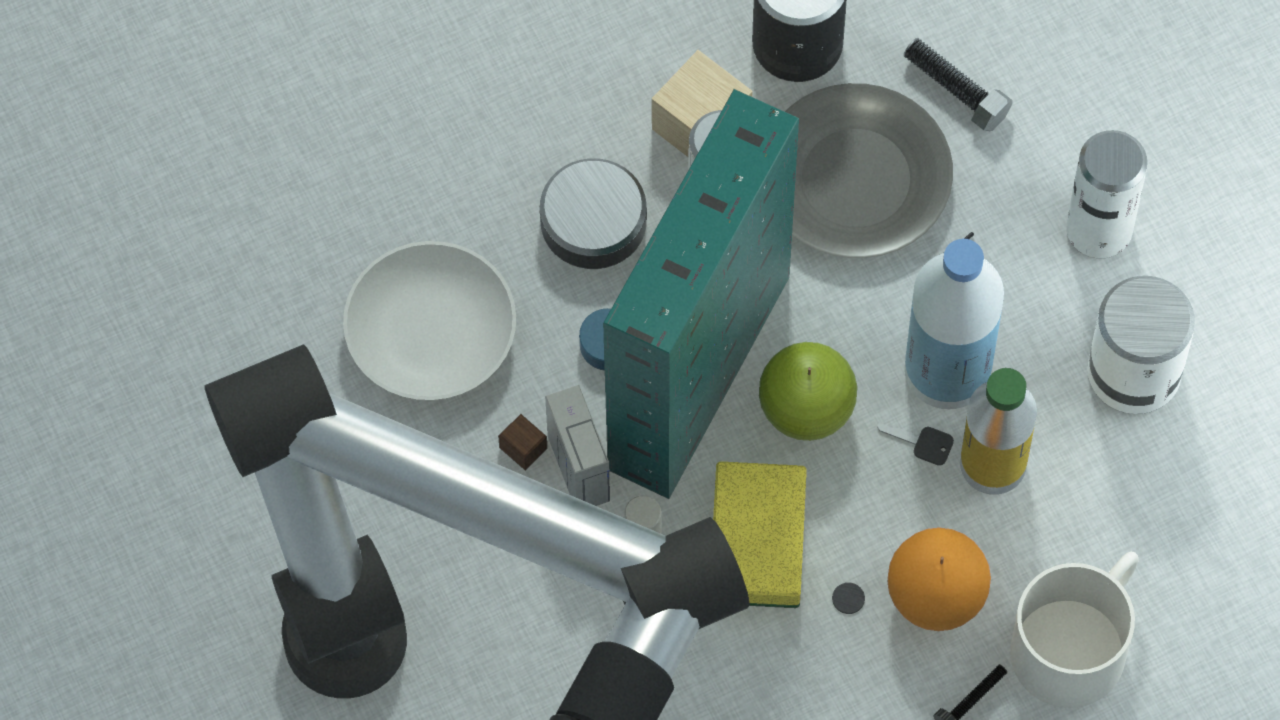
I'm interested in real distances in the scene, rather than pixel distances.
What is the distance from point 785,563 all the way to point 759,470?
7.9cm

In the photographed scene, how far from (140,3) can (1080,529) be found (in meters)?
0.880

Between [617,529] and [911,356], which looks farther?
[911,356]

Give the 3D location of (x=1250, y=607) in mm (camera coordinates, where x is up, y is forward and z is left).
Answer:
(-191, 3667, -472)

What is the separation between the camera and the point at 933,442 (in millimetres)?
3718

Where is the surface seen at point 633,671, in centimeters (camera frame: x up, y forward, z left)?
(-22.3, 339.2, 0.5)

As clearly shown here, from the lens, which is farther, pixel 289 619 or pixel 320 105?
pixel 320 105

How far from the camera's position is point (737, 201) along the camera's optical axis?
137.00 inches

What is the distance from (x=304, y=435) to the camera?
342.2cm

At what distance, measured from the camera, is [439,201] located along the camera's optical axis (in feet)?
12.481

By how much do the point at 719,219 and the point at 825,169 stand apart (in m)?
0.350

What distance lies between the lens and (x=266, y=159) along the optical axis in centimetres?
381.9

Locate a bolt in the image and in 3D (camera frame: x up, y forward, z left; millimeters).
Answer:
(972, 696), at (-257, 3624, -254)

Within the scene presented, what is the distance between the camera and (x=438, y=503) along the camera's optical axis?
11.244 ft

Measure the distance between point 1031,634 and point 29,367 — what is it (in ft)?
2.676

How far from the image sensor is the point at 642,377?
137.83 inches

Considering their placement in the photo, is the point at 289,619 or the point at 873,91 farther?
the point at 873,91

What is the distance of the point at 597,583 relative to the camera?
11.276 ft
